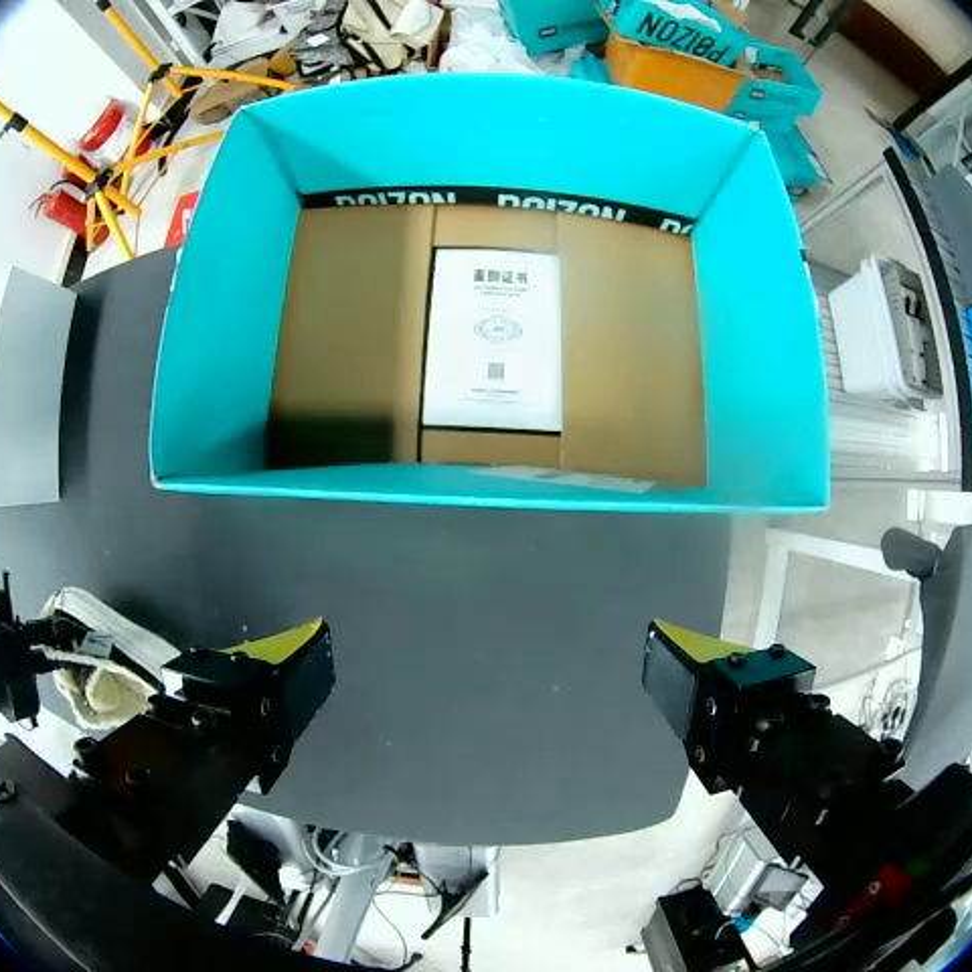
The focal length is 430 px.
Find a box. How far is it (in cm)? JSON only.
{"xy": [353, 146], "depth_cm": 25.6}
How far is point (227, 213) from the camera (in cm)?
22.2
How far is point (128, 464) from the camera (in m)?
0.35
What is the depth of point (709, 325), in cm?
32.6
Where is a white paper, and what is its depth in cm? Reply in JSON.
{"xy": [493, 375], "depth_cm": 34.5}
